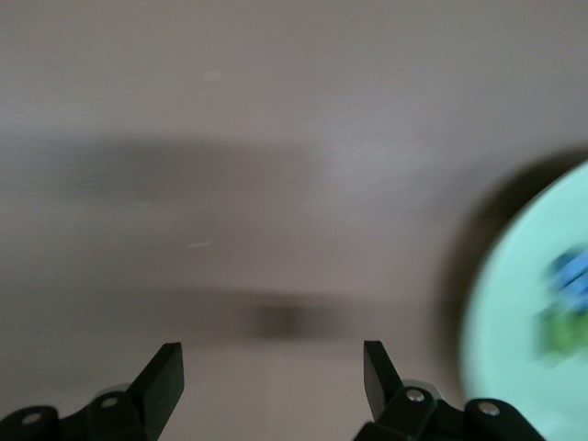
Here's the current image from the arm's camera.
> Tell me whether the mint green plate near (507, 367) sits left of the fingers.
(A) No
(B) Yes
(A)
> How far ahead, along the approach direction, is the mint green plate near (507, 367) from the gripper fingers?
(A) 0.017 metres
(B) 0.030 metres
(B)
